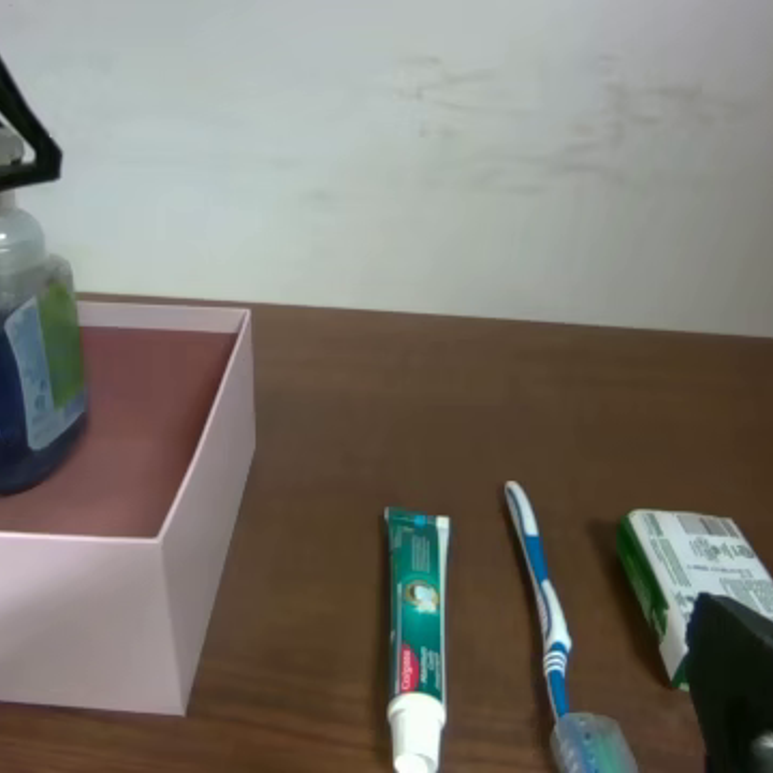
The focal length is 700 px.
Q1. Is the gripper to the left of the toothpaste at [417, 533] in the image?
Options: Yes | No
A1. Yes

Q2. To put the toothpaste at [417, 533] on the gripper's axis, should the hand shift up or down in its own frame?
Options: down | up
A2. down

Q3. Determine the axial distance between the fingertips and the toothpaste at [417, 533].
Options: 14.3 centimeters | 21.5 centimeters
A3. 21.5 centimeters

